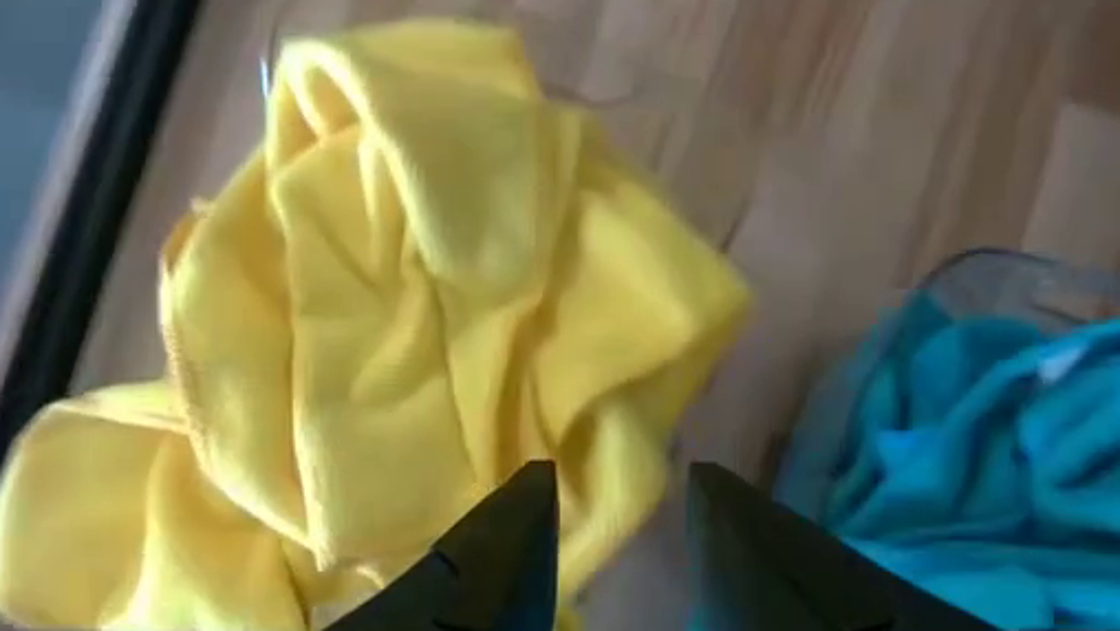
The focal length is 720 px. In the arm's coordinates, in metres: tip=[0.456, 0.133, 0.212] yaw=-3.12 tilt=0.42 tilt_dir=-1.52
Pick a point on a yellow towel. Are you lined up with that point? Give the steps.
Yellow towel: pixel (450, 312)
Where the gripper would land: (608, 468)
Error right in the picture ≈ -0.048 m
Error up in the picture ≈ 0.047 m
Picture right, in the arm's axes = (cos(yaw), sin(yaw)) = (cos(-3.12), sin(-3.12)) = (-1.000, -0.022)
Picture up, in the arm's axes = (-sin(yaw), cos(yaw)) = (0.022, -1.000)
Move = error right × picture right + error up × picture up = -0.048 × (-1.000, -0.022) + 0.047 × (0.022, -1.000) = (0.049, -0.046) m
New position = tip + move = (0.456, 0.133) + (0.049, -0.046) = (0.505, 0.087) m
Length of the move = √(0.049² + (-0.046)²) = 0.067 m
Lined up (within 0.02 m)? 0.067 ≥ 0.02, so no
